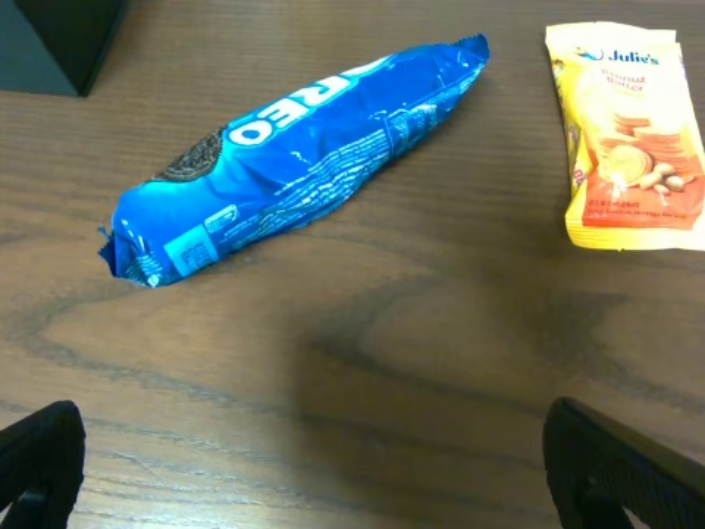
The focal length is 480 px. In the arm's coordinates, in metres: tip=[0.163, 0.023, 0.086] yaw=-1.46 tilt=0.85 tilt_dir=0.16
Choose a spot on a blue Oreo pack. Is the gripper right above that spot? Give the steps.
Blue Oreo pack: pixel (273, 171)
Going straight down, the gripper lands at: (320, 456)
Offset right in the image ≈ -0.016 m
Offset up in the image ≈ 0.105 m
Image right, in the arm's axes = (cos(yaw), sin(yaw)) = (cos(-1.46), sin(-1.46)) = (0.111, -0.994)
Image up, in the arm's axes = (-sin(yaw), cos(yaw)) = (0.994, 0.111)
Move = offset right × image right + offset up × image up = -0.016 × (0.111, -0.994) + 0.105 × (0.994, 0.111) = (0.103, 0.028) m
Target = tip + move = (0.163, 0.023) + (0.103, 0.028) = (0.266, 0.051) m
Length of the move = √(0.103² + 0.028²) = 0.107 m
Lined up (within 0.02 m)? 0.107 ≥ 0.02, so no
